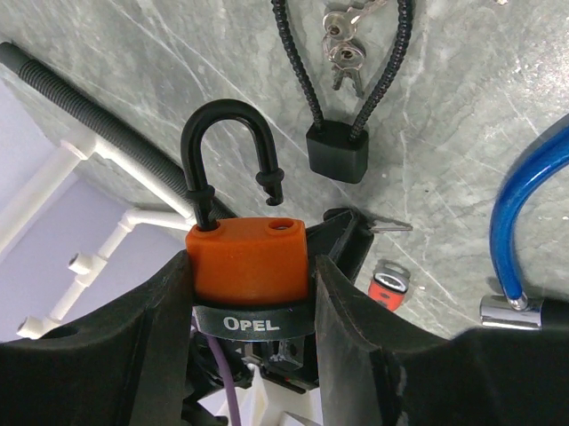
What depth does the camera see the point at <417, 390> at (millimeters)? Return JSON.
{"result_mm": 48}
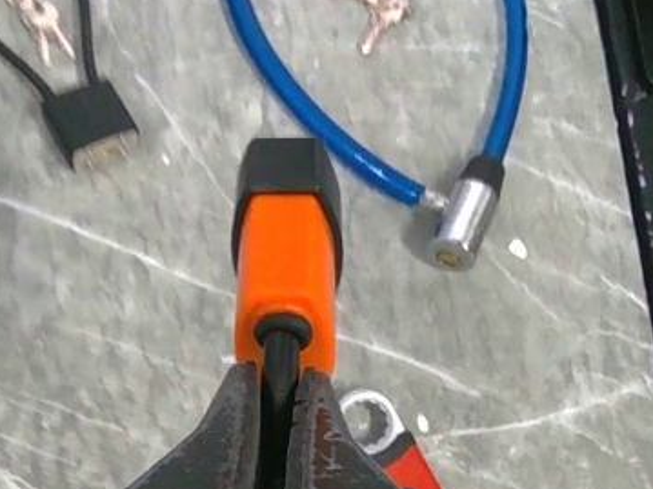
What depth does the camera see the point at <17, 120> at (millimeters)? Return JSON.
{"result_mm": 361}
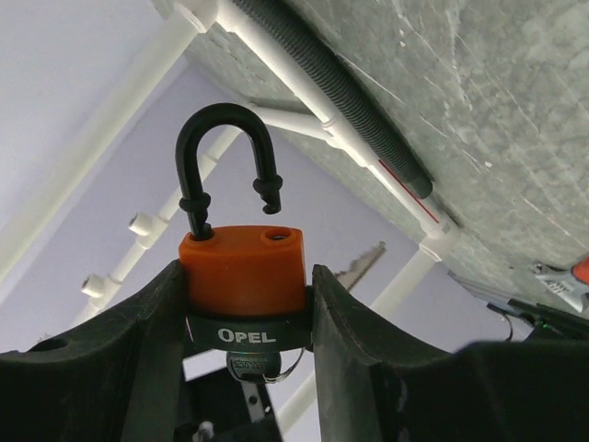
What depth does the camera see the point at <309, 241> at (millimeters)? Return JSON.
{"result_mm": 840}
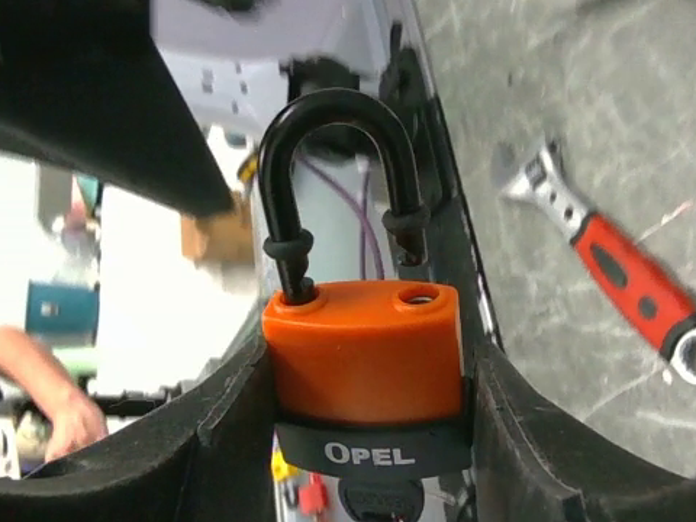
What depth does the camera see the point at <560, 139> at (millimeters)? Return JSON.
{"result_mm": 450}
